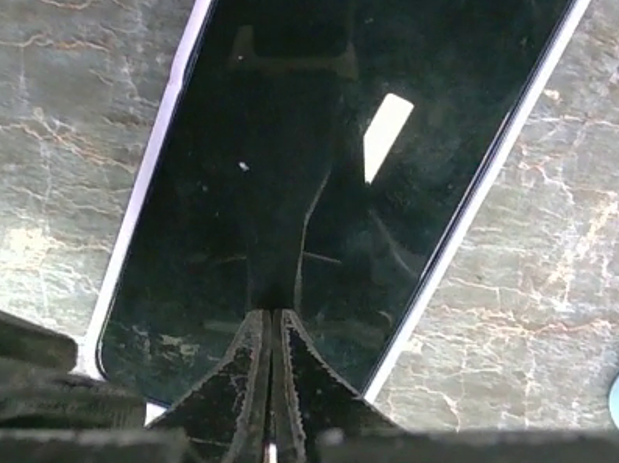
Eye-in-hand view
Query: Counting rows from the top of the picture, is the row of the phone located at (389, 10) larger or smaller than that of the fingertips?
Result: The row number is smaller for the phone located at (389, 10).
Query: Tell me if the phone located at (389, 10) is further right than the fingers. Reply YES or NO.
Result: YES
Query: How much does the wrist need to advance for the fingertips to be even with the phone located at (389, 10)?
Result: 0.042 meters from the fingertips.
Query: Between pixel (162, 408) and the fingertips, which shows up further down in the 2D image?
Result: In the 2D image, pixel (162, 408) appears further down.
